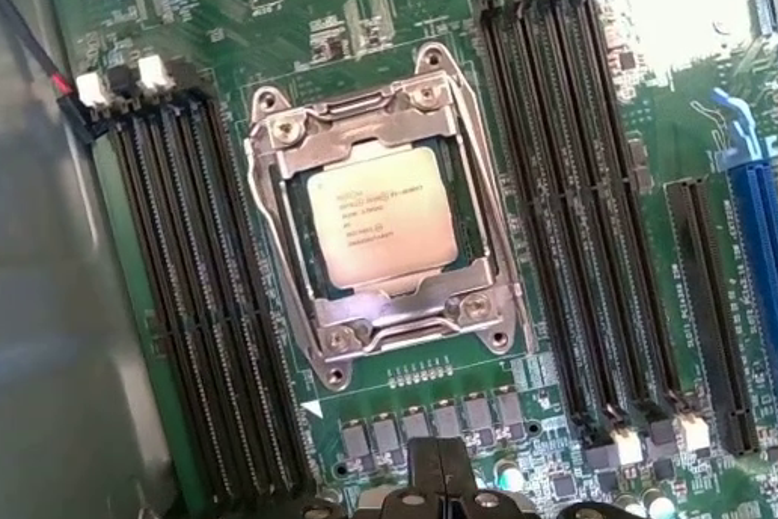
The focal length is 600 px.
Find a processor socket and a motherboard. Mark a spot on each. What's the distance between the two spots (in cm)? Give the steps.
Processor socket: pixel (376, 183), depth ≈ 18.8 cm
Motherboard: pixel (508, 187), depth ≈ 19.1 cm
Offset in the image plane ≈ 4.3 cm
Depth offset = 19.1 - 18.8 = 0.3 cm
Distance = √(offset in the image plane² + depth offset²) = √(4.3² + 0.3²) = 4.3 cm
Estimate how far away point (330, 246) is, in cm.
19.0
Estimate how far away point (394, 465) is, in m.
0.20
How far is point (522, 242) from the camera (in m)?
0.19
